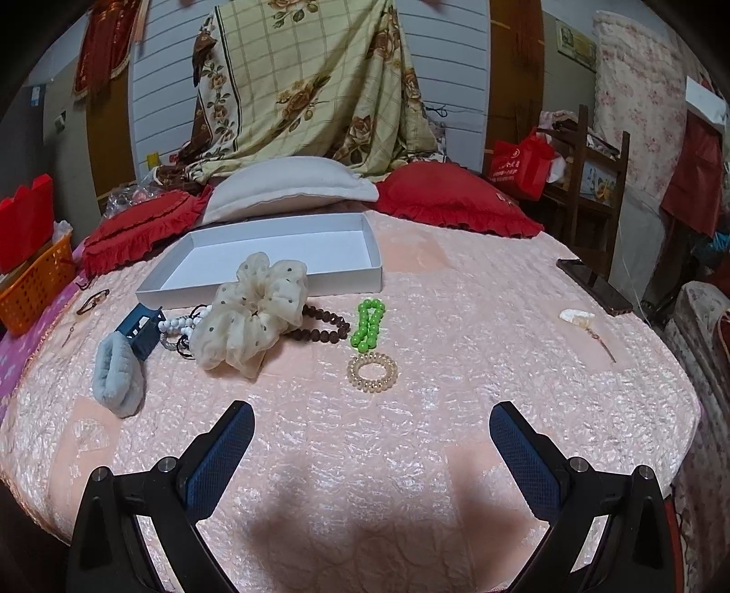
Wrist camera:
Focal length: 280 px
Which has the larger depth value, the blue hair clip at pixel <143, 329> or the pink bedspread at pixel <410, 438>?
the blue hair clip

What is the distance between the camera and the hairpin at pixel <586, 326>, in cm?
28.8 cm

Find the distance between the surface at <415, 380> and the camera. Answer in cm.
23.2 cm

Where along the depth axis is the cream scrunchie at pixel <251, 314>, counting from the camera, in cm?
22.9 cm

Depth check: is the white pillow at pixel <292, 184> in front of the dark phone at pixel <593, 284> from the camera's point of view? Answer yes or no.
no

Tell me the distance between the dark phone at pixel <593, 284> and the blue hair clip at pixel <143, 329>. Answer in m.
0.651 m

